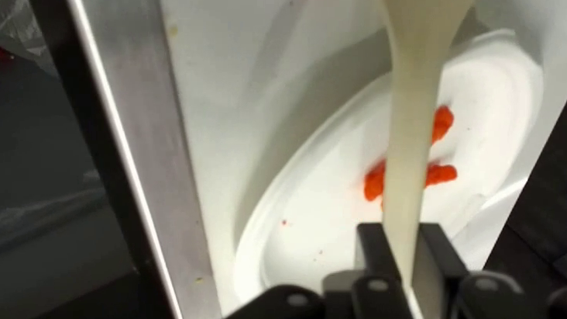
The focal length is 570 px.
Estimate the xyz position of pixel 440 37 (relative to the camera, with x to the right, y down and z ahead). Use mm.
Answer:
(40, -31, 146)

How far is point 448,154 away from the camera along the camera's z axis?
25.1cm

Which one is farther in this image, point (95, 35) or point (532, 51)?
point (532, 51)

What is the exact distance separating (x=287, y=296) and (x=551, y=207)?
1.650 metres

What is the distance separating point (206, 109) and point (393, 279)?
0.068 meters

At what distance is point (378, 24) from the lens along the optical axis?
0.172 meters

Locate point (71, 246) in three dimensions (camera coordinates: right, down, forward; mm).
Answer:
(-154, 64, 414)

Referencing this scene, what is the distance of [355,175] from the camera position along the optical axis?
21.9cm

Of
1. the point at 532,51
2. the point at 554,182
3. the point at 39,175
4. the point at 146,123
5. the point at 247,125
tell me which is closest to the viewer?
the point at 146,123

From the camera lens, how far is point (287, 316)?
111 mm

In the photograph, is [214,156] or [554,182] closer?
[214,156]

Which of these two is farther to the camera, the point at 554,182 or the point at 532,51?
the point at 554,182

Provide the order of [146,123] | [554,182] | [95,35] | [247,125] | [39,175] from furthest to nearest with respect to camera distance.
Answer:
1. [554,182]
2. [39,175]
3. [247,125]
4. [146,123]
5. [95,35]

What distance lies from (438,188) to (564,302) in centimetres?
14.9

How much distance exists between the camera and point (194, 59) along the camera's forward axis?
14.3 cm

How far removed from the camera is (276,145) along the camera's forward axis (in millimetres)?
183

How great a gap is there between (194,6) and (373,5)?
5.7 centimetres

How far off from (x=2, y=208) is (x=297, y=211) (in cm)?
26.6

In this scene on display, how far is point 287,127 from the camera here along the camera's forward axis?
18.0 centimetres

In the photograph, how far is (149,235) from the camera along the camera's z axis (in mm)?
178

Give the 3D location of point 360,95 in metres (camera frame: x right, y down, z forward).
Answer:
(0.022, -0.018, 0.165)

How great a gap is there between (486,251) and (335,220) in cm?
19.0

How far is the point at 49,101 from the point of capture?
427 mm
